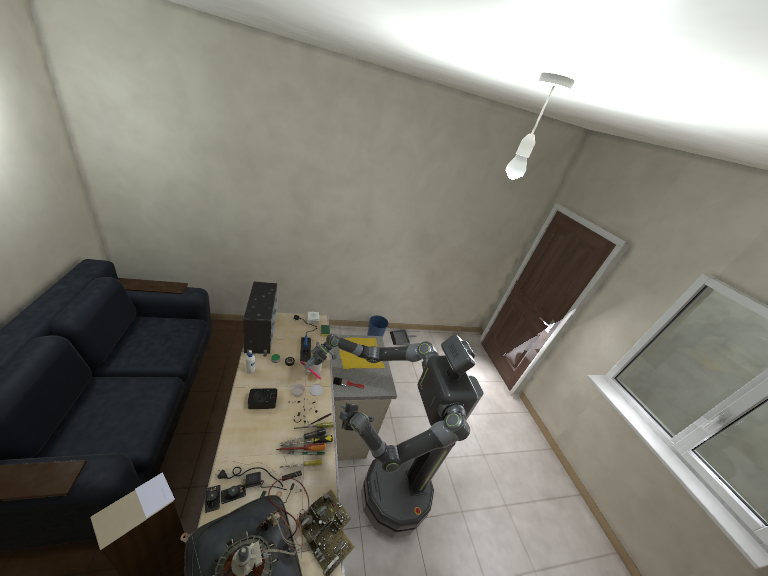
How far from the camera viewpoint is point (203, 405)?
264.3 centimetres

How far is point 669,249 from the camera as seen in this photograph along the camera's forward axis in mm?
2285

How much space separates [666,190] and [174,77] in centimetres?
378.9

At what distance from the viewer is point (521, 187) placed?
323.9cm

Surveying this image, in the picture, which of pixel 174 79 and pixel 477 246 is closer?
pixel 174 79

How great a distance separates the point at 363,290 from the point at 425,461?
204.1 centimetres

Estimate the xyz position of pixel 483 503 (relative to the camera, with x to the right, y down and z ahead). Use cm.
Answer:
(82.9, 179.6, 252.2)

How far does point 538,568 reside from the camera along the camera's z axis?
2.238m

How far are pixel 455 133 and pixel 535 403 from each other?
2.964 metres

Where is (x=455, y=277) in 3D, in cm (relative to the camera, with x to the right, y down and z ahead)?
(89.7, -13.2, 379.5)

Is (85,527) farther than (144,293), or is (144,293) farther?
(144,293)

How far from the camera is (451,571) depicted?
2.104 m

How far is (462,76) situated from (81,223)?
3091 mm

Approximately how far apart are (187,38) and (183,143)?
71.0 centimetres

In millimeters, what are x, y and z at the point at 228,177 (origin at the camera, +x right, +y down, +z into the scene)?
(-1363, -969, 2653)

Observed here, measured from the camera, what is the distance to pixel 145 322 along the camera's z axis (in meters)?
2.634

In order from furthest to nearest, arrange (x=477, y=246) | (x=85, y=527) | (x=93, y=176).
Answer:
(x=477, y=246) > (x=93, y=176) > (x=85, y=527)

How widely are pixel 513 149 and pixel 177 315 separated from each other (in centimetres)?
356.9

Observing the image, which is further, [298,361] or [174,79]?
[174,79]

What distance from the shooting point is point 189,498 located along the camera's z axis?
6.870 feet

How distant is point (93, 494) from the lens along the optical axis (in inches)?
59.26

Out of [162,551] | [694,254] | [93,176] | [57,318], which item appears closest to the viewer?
[162,551]

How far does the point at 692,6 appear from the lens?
284mm
